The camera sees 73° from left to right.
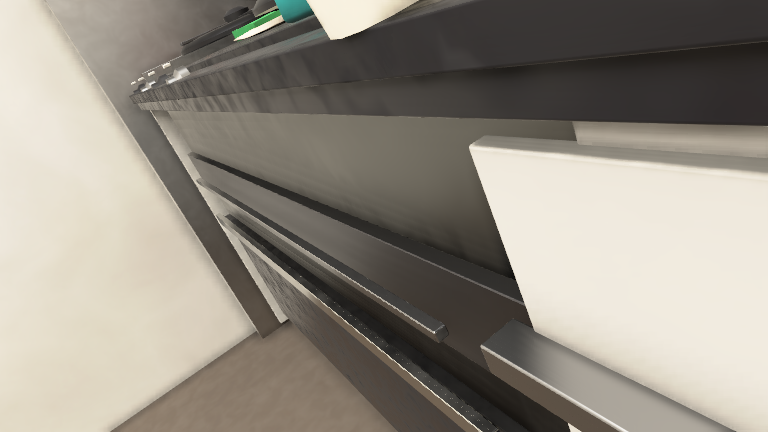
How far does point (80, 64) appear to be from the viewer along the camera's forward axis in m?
1.50

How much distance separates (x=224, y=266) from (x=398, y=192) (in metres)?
1.37

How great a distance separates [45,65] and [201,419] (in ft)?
3.69

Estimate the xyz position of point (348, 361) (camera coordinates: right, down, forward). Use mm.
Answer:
(-79, 325, 1156)

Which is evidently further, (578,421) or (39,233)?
(39,233)

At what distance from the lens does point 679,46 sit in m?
0.12

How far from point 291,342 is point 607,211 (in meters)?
1.66

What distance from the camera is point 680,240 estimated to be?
0.594ft

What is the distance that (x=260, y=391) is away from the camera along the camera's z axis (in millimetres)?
1585

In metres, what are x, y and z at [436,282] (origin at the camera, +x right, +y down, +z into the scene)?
(0.047, 0.060, 0.466)

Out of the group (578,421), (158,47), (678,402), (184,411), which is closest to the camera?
(678,402)

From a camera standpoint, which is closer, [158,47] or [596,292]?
[596,292]

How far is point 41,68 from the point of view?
4.771 feet

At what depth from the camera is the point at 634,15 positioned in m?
0.13

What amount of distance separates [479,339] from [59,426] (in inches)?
67.59

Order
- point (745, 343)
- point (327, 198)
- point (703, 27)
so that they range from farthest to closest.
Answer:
1. point (327, 198)
2. point (745, 343)
3. point (703, 27)

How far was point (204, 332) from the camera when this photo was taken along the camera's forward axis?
1816mm

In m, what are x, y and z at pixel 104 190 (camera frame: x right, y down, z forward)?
(-0.855, -0.078, 1.585)

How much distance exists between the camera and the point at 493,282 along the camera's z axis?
392mm

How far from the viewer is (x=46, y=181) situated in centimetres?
150.7

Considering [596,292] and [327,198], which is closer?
[596,292]

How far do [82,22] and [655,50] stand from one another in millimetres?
1640

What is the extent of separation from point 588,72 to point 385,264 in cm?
41.4
